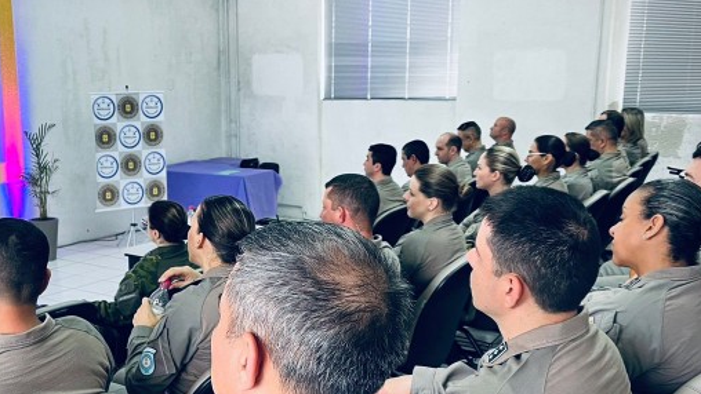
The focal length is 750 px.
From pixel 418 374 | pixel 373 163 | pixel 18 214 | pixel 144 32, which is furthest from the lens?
pixel 144 32

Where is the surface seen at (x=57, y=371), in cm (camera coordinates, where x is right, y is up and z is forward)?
(-72, -43, 177)

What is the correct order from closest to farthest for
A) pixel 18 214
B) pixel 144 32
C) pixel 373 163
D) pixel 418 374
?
pixel 418 374, pixel 373 163, pixel 18 214, pixel 144 32

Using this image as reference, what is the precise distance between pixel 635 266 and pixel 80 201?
21.4ft

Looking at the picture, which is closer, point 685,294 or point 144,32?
point 685,294

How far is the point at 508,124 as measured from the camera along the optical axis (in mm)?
7242

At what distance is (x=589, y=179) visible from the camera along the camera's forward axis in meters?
5.72

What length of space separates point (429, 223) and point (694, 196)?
5.28 feet

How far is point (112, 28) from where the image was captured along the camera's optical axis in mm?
7884

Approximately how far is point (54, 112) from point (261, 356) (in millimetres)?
7070

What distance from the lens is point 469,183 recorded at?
5963 mm

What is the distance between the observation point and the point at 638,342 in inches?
84.6

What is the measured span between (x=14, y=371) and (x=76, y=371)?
6.9 inches

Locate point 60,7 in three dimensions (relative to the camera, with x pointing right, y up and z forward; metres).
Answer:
(-2.89, 1.89, 7.31)

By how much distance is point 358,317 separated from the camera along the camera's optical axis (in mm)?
945

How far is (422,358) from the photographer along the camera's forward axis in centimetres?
321

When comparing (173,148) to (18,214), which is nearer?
(18,214)

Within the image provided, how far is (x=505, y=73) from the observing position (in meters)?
7.89

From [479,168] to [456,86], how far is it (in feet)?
11.1

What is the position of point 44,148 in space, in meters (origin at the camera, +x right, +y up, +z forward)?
(-3.05, 0.50, 7.26)

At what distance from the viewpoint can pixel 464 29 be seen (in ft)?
26.4

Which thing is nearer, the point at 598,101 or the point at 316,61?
the point at 598,101

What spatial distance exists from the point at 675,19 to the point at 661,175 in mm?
1425
